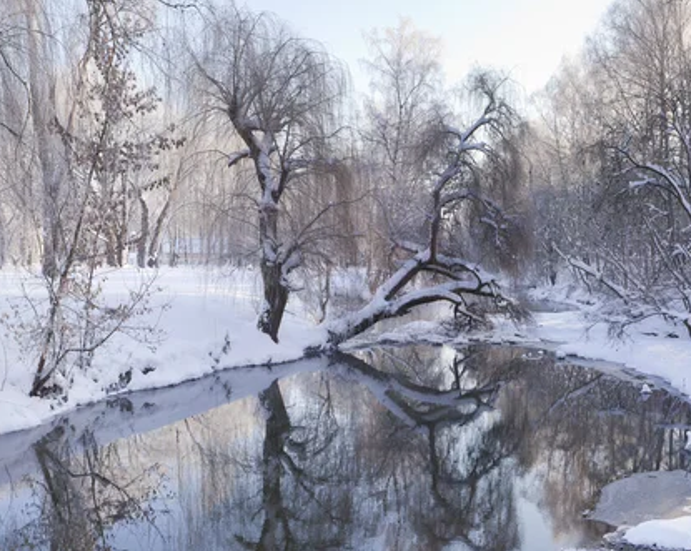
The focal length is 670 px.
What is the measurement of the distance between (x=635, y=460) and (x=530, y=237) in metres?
9.41

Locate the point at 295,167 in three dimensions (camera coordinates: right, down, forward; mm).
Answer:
(-1118, -2421, 15106)

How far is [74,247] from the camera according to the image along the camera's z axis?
936 cm

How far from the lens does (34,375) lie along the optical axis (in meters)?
9.91

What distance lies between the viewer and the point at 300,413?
10.9 m

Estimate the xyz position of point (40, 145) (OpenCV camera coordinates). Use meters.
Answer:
(-4.27, -1.82, 9.48)

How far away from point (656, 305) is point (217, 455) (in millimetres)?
9993

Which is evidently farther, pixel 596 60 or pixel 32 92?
pixel 596 60

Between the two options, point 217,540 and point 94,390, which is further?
point 94,390

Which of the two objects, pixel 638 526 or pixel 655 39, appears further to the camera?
pixel 655 39

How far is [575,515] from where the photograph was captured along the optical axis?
6.47 meters

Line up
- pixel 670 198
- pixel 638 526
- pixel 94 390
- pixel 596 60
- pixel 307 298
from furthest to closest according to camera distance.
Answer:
1. pixel 596 60
2. pixel 307 298
3. pixel 670 198
4. pixel 94 390
5. pixel 638 526

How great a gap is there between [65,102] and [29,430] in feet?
16.8

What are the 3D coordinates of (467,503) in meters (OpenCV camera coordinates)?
(1.27, 2.38, 6.95)

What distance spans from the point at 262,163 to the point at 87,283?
19.2ft

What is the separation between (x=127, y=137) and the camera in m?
10.3

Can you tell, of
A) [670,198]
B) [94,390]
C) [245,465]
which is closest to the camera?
[245,465]

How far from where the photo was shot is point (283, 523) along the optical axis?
637 cm

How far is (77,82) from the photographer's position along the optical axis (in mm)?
9504

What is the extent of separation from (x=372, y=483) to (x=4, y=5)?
7.23 meters

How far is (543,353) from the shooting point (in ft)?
53.5

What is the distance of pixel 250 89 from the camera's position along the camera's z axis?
14596mm

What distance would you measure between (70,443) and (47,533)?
2.85 metres
